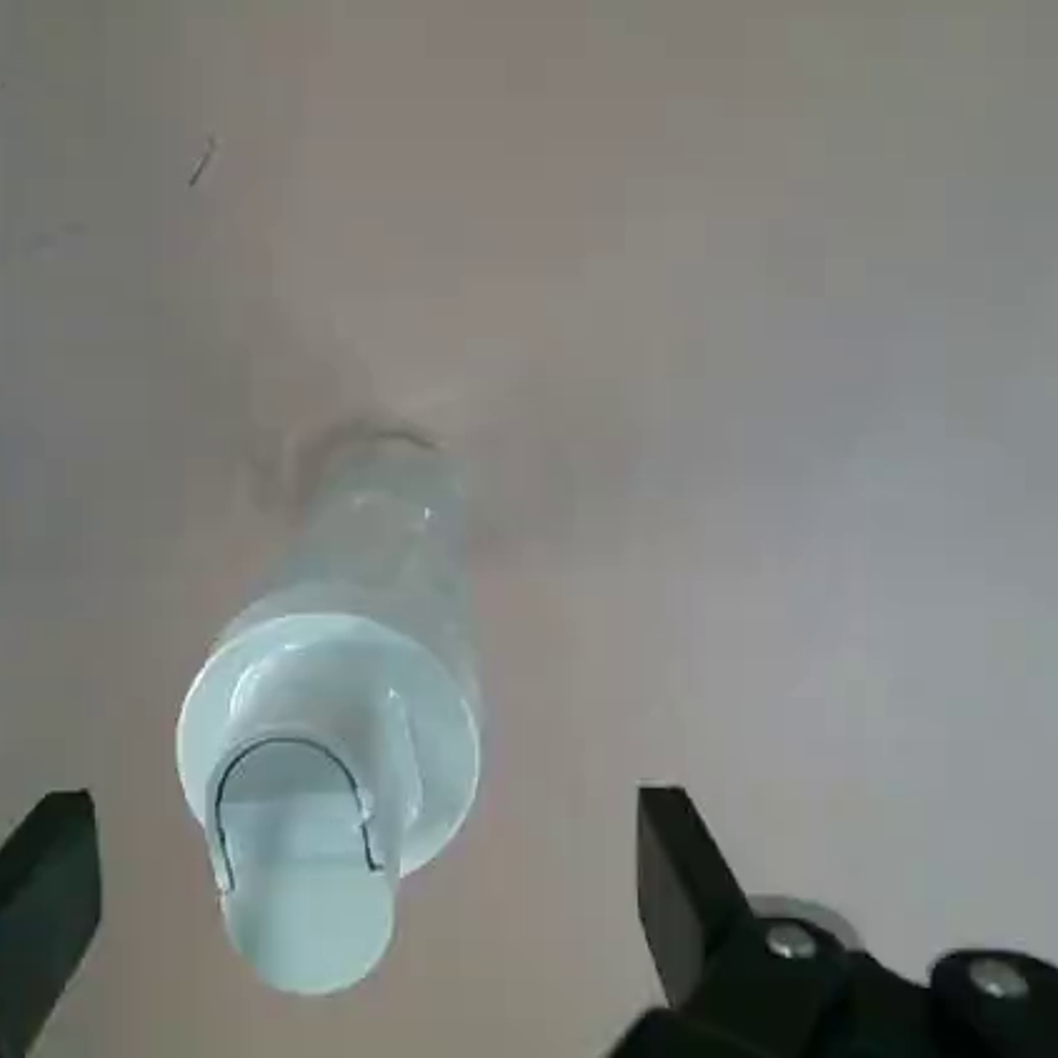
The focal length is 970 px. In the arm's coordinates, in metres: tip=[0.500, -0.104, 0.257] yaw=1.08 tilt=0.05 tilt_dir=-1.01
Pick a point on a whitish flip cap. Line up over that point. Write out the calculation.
Whitish flip cap: at (308, 799)
Spot straight below the gripper: (378, 782)
Offset right in the picture ~ -0.011 m
Offset up in the picture ~ 0.000 m
Picture right, in the arm's axes = (cos(yaw), sin(yaw)) = (cos(1.08), sin(1.08)) = (0.471, 0.882)
Picture up, in the arm's axes = (-sin(yaw), cos(yaw)) = (-0.882, 0.471)
Move = offset right * picture right + offset up * picture up = -0.011 * (0.471, 0.882) + 0.000 * (-0.882, 0.471) = (-0.005, -0.010) m
New position = tip + move = (0.500, -0.104) + (-0.005, -0.010) = (0.495, -0.114) m
Length of the move = sqrt((-0.005)**2 + (-0.010)**2) = 0.011 m
Lined up already (within 0.02 m)? 0.011 < 0.02, so yes
